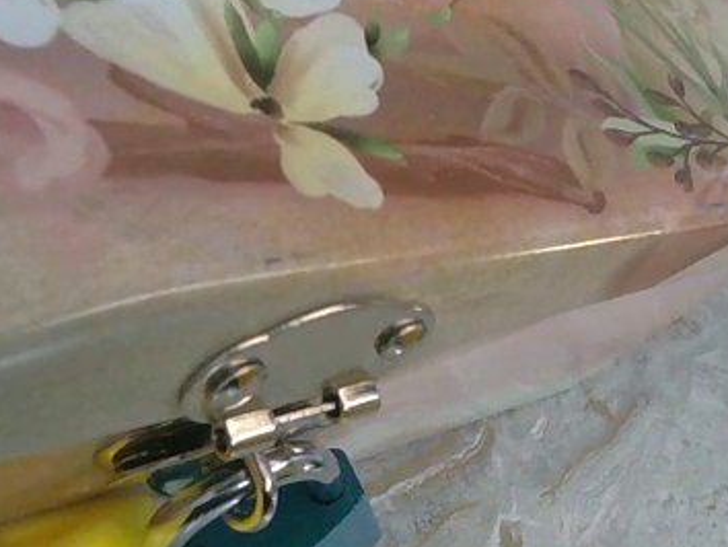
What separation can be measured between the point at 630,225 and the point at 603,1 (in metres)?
0.040

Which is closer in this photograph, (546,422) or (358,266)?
(358,266)

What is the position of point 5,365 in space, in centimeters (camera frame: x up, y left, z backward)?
(-0.5, 2.1, -5.0)

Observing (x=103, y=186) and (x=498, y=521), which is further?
(x=498, y=521)

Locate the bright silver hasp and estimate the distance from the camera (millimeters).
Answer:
(290, 381), 72 millimeters

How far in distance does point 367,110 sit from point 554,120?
0.024 m

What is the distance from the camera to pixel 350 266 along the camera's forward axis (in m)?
0.061

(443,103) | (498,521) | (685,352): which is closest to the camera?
(443,103)

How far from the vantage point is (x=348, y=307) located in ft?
0.213

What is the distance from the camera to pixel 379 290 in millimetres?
65

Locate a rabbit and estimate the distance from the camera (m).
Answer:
(685,7), 0.115 m

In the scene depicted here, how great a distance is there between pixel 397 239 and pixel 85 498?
0.049 meters

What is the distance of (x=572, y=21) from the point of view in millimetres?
96

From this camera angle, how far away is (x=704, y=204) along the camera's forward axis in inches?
3.50

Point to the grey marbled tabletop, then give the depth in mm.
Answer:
(661, 443), 193 mm

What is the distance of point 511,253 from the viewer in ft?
0.228

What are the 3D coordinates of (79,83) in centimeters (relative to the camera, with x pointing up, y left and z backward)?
(1.3, 2.0, -5.8)

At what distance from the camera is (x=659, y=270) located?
3.74 inches

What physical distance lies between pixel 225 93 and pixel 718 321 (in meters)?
0.206

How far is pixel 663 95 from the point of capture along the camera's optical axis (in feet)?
0.320
